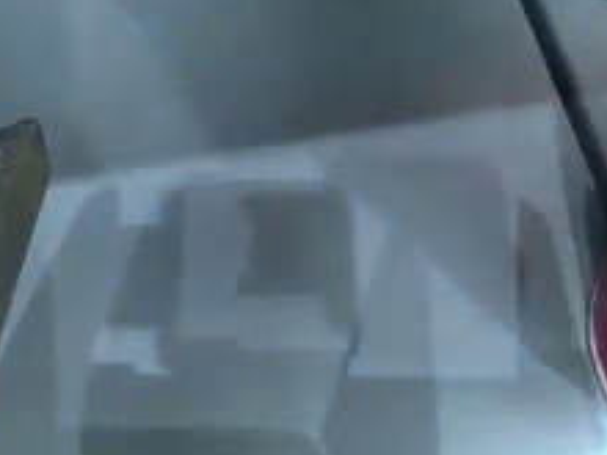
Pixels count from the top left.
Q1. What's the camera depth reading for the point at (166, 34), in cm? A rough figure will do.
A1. about 24 centimeters

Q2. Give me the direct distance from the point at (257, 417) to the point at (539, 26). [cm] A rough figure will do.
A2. about 14 centimeters

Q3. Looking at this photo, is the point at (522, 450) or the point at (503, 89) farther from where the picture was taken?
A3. the point at (503, 89)

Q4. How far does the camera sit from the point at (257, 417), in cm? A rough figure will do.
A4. about 21 centimeters

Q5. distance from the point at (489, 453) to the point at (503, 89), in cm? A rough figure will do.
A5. about 10 centimeters

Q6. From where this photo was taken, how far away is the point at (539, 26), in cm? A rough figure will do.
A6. about 25 centimeters

